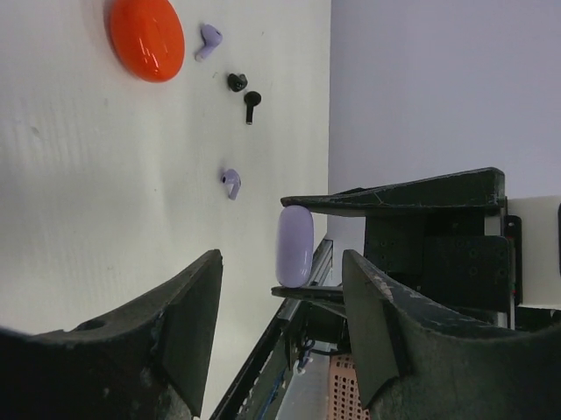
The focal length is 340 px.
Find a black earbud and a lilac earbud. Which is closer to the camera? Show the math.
Black earbud: at (237, 82), depth ~ 30.4 cm
Lilac earbud: at (211, 34), depth ~ 25.8 cm
Compare the depths: 25.8 < 30.4
Closer: lilac earbud
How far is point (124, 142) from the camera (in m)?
0.192
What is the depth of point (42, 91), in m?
0.146
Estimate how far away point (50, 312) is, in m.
0.156
